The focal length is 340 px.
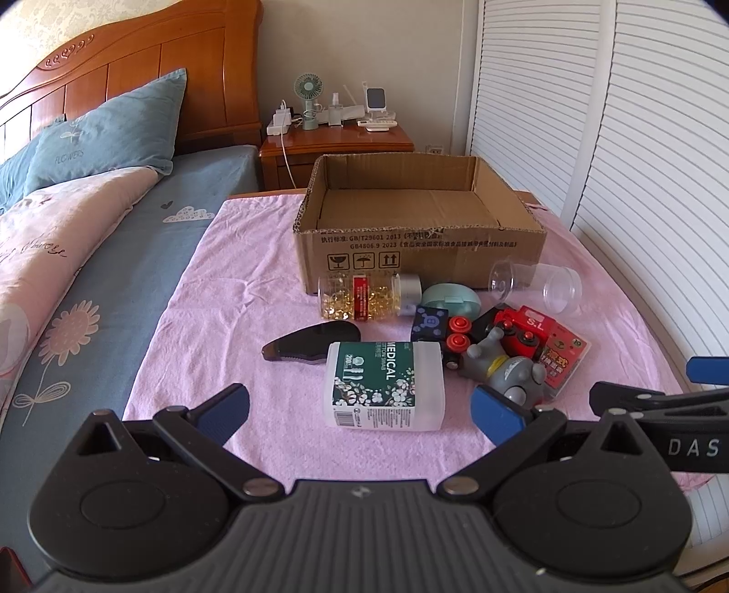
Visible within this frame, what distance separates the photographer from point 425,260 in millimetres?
318

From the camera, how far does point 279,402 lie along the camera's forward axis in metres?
0.257

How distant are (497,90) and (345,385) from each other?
119.4cm

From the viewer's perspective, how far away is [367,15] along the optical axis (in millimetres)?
932

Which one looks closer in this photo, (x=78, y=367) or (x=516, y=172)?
(x=78, y=367)

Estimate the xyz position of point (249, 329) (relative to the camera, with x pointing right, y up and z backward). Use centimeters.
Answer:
(-10.6, -2.2, -31.6)

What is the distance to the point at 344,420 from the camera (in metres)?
0.222

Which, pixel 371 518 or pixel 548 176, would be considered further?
pixel 548 176

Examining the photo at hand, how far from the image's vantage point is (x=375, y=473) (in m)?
0.214

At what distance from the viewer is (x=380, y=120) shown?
1.051 meters

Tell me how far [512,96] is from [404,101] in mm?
479

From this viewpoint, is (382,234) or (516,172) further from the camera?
(516,172)

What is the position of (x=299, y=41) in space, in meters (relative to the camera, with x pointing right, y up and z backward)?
(-0.226, 0.992, -0.975)

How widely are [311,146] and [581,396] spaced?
3.087 ft

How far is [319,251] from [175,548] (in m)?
0.283

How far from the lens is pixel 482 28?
0.906m

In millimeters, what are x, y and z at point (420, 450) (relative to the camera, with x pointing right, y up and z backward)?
(43, -103, -226)

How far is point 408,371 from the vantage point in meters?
0.227

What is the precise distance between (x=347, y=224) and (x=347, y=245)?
13.2cm

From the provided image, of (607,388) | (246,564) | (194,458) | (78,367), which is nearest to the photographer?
(246,564)

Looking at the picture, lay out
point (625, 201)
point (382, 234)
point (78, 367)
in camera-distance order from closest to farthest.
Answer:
point (382, 234)
point (78, 367)
point (625, 201)

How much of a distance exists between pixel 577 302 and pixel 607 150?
47.6cm

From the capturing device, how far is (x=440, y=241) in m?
0.304
